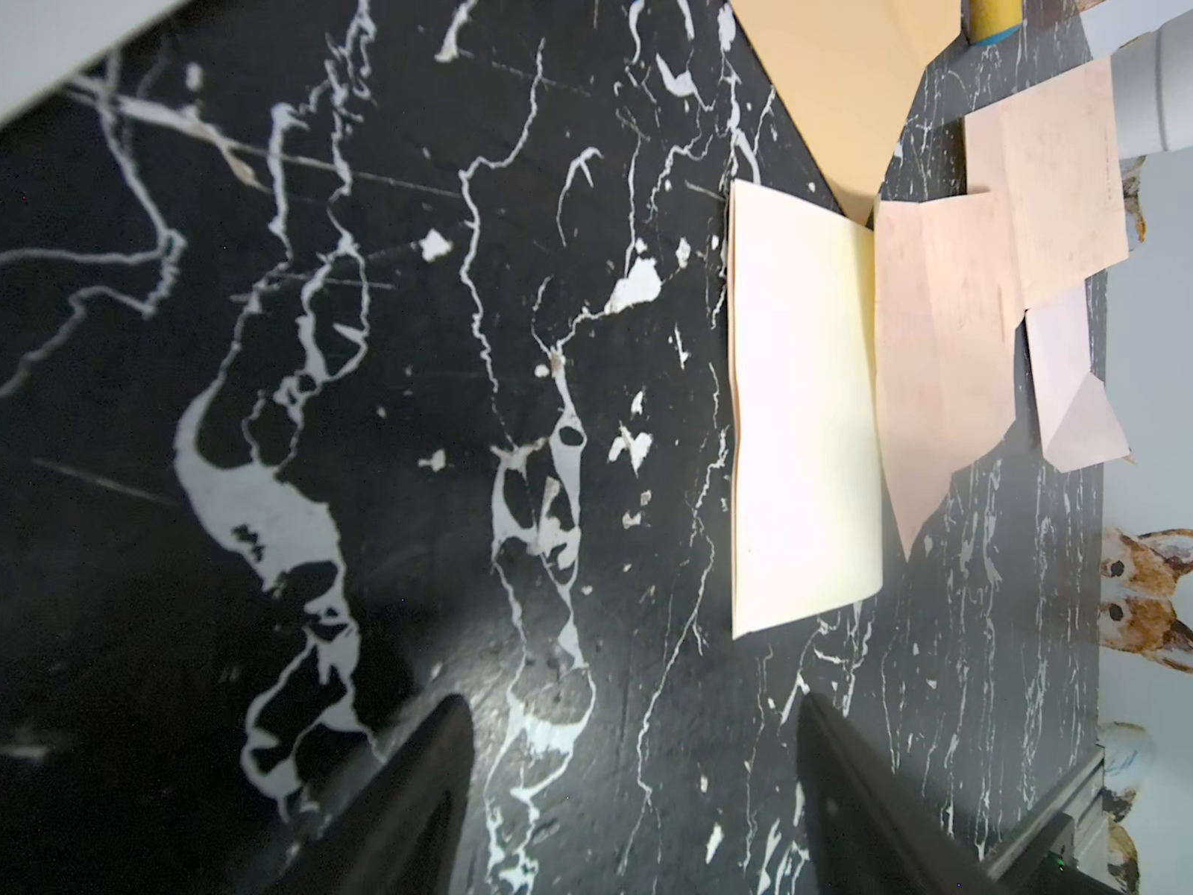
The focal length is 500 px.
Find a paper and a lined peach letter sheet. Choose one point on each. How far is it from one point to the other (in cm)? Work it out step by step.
Paper: pixel (798, 253), depth ≈ 19.1 cm
Lined peach letter sheet: pixel (1042, 156), depth ≈ 35.4 cm
Difference in the image plane ≈ 25.7 cm
Depth difference = 35.4 − 19.1 = 16.3 cm
Distance = √(difference in the image plane² + depth difference²) = √(25.7² + 16.3²) = 30.4 cm
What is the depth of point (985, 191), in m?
0.319
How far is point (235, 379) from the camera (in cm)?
8.5
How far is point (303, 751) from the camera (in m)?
0.091
